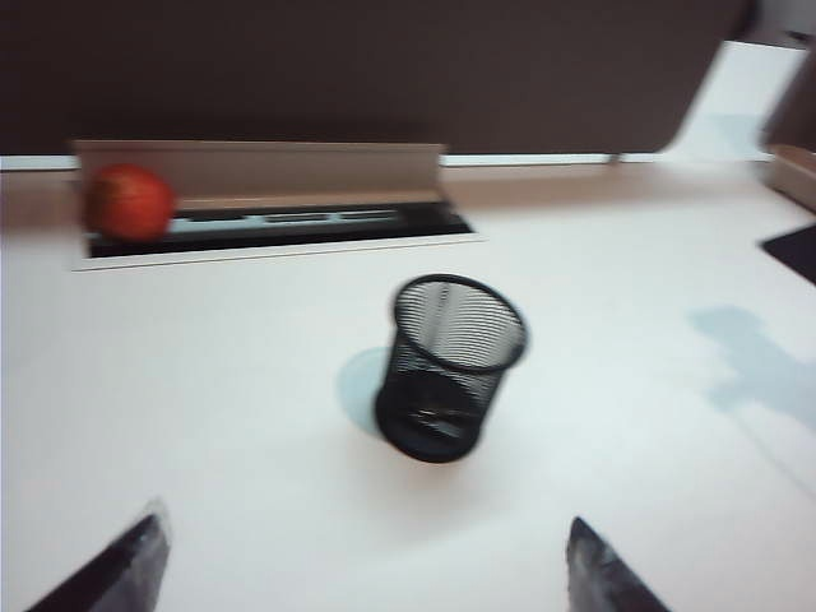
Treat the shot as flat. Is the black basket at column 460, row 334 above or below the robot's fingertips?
Above
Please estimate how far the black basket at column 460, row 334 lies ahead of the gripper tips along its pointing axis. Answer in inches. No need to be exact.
About 11 in
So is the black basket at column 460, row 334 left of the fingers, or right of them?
Right
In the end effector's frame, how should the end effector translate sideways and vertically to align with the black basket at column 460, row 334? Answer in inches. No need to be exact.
1 in right / 5 in down
